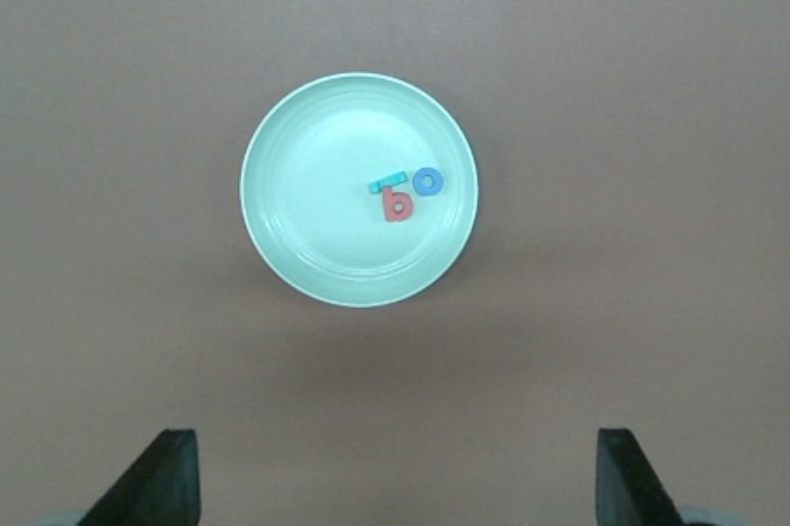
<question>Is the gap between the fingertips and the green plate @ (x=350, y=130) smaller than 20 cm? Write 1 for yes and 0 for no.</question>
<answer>0</answer>
